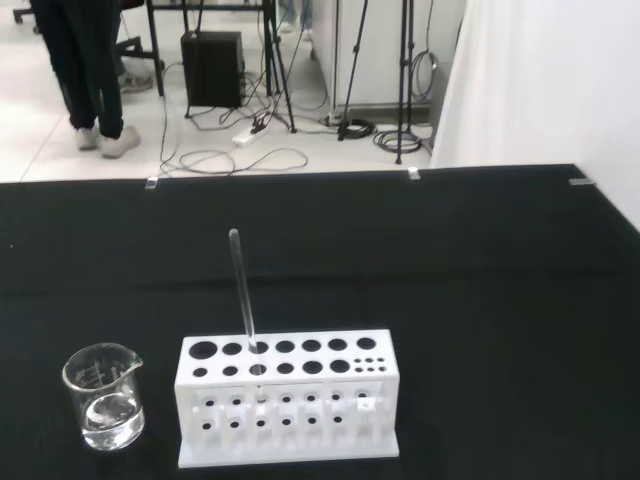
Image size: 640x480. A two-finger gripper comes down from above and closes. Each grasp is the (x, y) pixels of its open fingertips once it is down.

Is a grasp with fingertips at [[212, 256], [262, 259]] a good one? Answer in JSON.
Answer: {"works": true}

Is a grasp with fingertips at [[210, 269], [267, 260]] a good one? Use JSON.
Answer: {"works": true}

